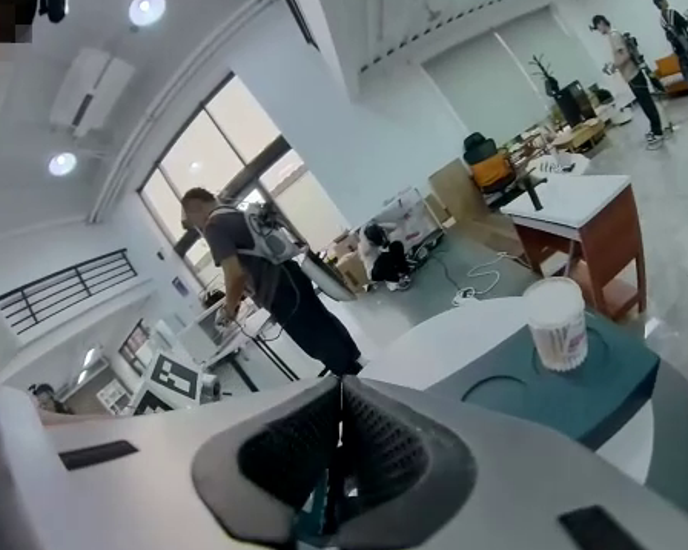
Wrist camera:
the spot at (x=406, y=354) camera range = 0.49 m
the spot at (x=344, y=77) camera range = 2.44 m
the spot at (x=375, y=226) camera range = 2.36 m
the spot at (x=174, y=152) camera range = 4.18 m
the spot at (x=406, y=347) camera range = 0.51 m
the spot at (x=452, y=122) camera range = 3.15 m
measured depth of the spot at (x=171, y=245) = 4.89 m
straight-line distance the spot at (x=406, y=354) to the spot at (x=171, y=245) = 6.26 m
